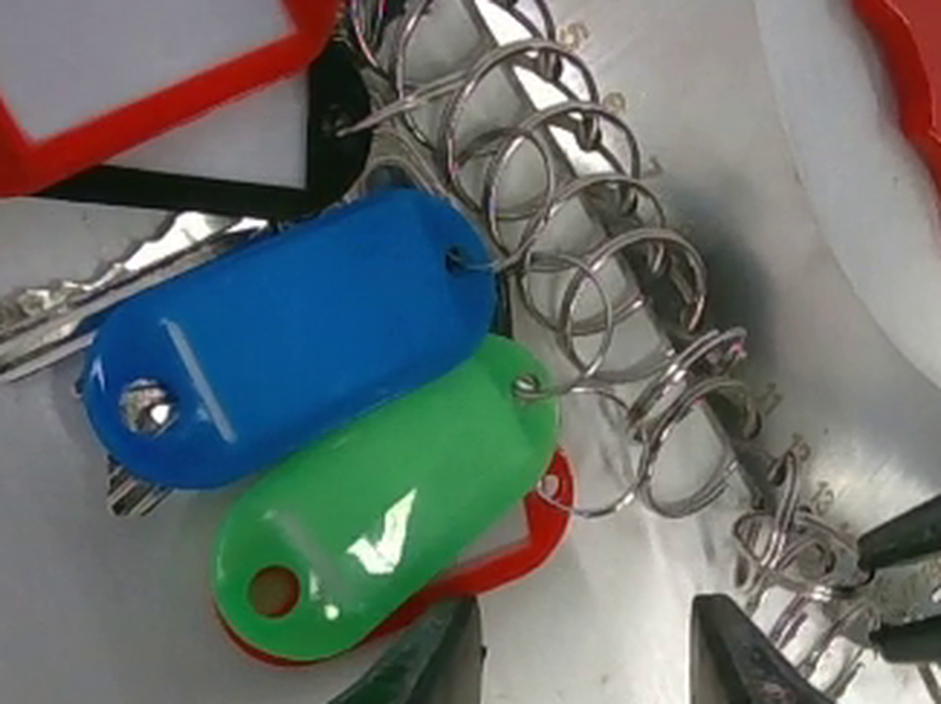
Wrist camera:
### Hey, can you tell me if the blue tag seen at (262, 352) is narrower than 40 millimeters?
Yes

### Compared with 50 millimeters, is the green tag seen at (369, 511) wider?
No

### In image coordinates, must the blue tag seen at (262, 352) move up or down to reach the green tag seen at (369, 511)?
down

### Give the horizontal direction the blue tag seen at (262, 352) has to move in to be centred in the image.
right

